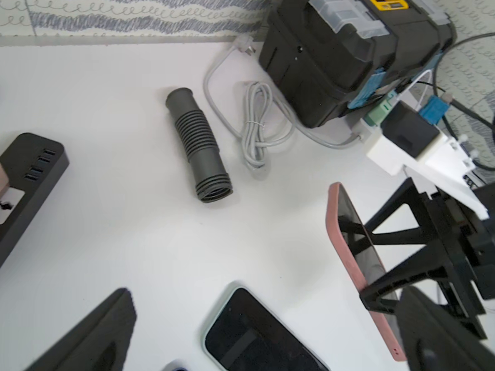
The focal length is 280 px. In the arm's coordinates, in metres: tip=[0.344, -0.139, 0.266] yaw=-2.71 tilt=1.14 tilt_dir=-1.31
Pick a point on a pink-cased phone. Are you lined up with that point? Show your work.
Pink-cased phone: at (334, 230)
Spot straight below the gripper: (181, 345)
Error right in the picture ≈ 0.094 m
Error up in the picture ≈ 0.068 m
Picture right, in the arm's axes = (cos(yaw), sin(yaw)) = (cos(-2.71), sin(-2.71)) = (-0.908, -0.418)
Picture up, in the arm's axes = (-sin(yaw), cos(yaw)) = (0.418, -0.908)
Move = error right · picture right + error up · picture up = 0.094 · (-0.908, -0.418) + 0.068 · (0.418, -0.908) = (-0.057, -0.101) m
Target = tip + move = (0.344, -0.139) + (-0.057, -0.101) = (0.287, -0.240) m
Distance to move = √((-0.057)² + (-0.101)²) = 0.116 m
Lined up (within 0.02 m)? 0.116 ≥ 0.02, so no
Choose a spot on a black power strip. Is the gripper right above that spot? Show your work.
Black power strip: at (34, 161)
Spot straight below the gripper: (181, 345)
Error right in the picture ≈ -0.187 m
Error up in the picture ≈ 0.152 m
Picture right, in the arm's axes = (cos(yaw), sin(yaw)) = (cos(-2.71), sin(-2.71)) = (-0.908, -0.418)
Picture up, in the arm's axes = (-sin(yaw), cos(yaw)) = (0.418, -0.908)
Move = error right · picture right + error up · picture up = -0.187 · (-0.908, -0.418) + 0.152 · (0.418, -0.908) = (0.233, -0.060) m
Target = tip + move = (0.344, -0.139) + (0.233, -0.060) = (0.577, -0.199) m
Distance to move = √(0.233² + (-0.060)²) = 0.241 m
Lined up (within 0.02 m)? 0.241 ≥ 0.02, so no
